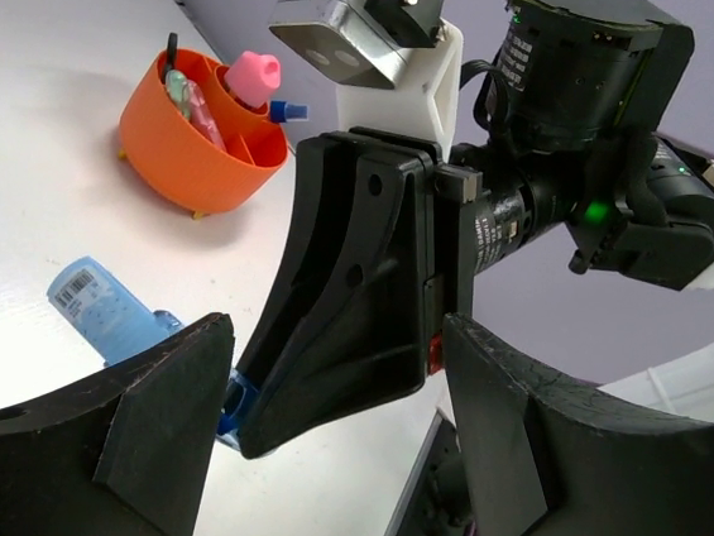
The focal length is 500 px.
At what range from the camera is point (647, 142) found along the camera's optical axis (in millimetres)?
220

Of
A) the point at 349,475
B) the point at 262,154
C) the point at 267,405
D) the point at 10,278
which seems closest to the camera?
the point at 267,405

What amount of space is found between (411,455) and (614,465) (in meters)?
0.52

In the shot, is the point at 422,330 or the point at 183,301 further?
the point at 183,301

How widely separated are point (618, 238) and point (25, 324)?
1.154 ft

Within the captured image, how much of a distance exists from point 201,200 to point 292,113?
13.3 cm

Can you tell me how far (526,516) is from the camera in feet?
0.25

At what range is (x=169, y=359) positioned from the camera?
0.339ft

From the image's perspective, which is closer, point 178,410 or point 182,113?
point 178,410

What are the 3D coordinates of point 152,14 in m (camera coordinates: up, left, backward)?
(0.340, 0.275, -0.657)

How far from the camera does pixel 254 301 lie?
1.612ft

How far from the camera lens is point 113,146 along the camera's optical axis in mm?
466

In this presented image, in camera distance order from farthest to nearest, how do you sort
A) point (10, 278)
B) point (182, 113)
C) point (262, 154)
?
1. point (262, 154)
2. point (182, 113)
3. point (10, 278)

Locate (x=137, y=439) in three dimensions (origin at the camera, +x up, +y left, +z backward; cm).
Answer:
(-3.0, 3.8, -8.5)

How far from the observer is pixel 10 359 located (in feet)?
0.98

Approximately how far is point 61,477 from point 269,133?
0.49 meters

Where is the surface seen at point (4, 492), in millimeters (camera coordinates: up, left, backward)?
(-26, 41, -56)

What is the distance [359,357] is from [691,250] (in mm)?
173

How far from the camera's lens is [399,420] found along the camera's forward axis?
559 millimetres

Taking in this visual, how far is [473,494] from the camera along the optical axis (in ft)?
0.37

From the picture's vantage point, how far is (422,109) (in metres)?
0.17

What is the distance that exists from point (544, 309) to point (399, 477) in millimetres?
360

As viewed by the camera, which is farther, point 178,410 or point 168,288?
point 168,288
